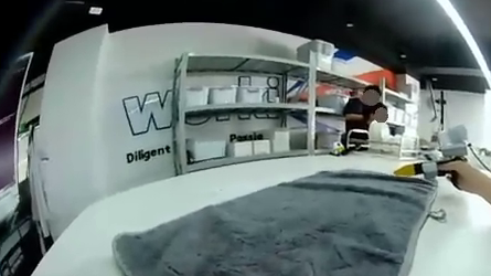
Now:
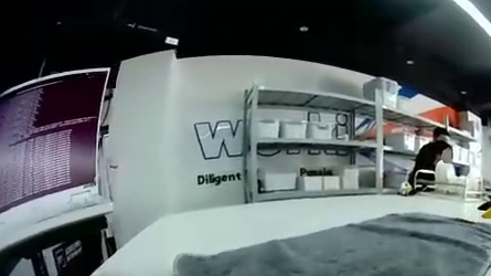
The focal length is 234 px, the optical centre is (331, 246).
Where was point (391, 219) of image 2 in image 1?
[323, 176]
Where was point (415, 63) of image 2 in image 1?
[355, 26]
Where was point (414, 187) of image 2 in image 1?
[347, 146]
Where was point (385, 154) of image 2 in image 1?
[317, 115]
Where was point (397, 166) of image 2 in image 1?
[330, 126]
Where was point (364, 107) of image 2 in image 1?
[297, 70]
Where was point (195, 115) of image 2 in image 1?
[124, 90]
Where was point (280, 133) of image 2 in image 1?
[209, 99]
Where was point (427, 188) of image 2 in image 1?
[361, 147]
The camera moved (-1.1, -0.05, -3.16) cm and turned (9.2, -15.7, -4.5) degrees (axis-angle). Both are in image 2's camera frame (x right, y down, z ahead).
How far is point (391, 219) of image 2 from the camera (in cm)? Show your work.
Match in image 1: (323, 176)
Lens distortion: small
With the camera's turn undone = (323, 176) rotated by (-9.2, 15.7, 4.5) degrees = (392, 216)
Disparity in y = 216 - 219 = -3 px, too small to triangulate
Depth: about 61.0 cm
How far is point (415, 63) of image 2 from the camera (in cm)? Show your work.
Match in image 1: (355, 26)
Lens distortion: too large to triangulate
Depth: about 268.5 cm
